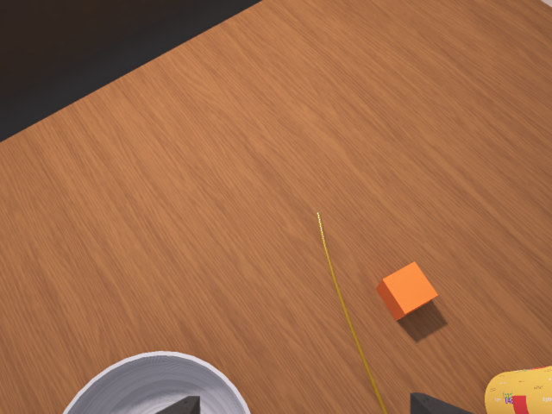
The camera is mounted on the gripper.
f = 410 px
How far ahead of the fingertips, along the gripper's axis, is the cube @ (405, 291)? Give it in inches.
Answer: 7.8 in.
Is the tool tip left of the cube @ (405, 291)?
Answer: Yep.
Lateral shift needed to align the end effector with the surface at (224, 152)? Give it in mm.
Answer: Left by 67 mm.
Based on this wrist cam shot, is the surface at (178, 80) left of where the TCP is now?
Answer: Yep.
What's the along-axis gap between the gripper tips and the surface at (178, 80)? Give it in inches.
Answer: 14.4 in.
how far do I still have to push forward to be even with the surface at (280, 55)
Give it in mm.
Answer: 379 mm.
